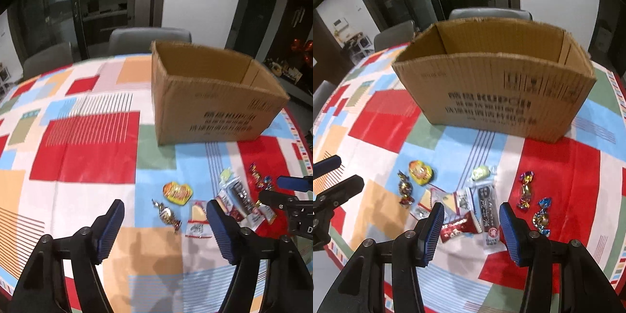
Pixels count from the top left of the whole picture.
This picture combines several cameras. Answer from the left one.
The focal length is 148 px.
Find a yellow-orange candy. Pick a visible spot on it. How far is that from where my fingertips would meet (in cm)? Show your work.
Where the fingertips would meet: pixel (164, 202), depth ≈ 13.1 cm
Yellow-orange candy: pixel (178, 192), depth ≈ 22.9 cm
Ahead = object depth - fingertip depth = 22.9 - 13.1 = 9.8 cm
Right of the fingertips ≈ 2.1 cm
Down from the fingertips ≈ 1.1 cm
Total distance = √(ahead² + right² + down²) = √(9.8² + 2.1² + 1.1²) = 10.1 cm
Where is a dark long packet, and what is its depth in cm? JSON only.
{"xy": [242, 195], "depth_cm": 23.4}
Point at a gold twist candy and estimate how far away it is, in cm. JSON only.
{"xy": [167, 215], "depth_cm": 21.6}
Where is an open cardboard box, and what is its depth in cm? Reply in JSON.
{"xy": [215, 108], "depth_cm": 19.8}
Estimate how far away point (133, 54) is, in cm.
47.3
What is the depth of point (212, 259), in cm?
19.6
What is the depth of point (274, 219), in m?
0.228
